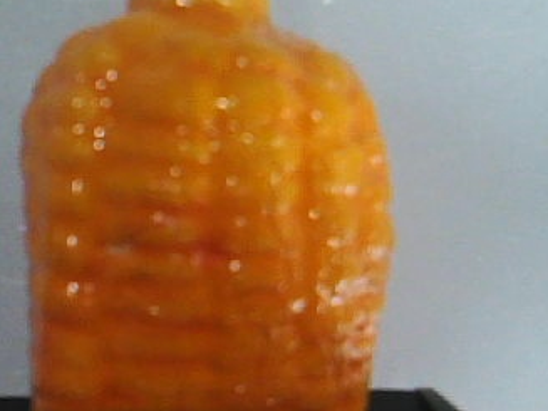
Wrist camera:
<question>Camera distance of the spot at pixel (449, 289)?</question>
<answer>approximately 13.3 centimeters</answer>
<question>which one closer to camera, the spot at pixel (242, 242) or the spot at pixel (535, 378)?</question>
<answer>the spot at pixel (242, 242)</answer>
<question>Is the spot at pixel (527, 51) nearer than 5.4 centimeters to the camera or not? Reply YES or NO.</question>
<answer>NO</answer>
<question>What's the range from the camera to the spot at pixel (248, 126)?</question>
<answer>approximately 8.5 centimeters</answer>
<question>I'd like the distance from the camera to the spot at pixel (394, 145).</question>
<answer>approximately 12.8 centimeters</answer>
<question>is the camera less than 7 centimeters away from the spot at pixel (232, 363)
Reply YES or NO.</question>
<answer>NO</answer>
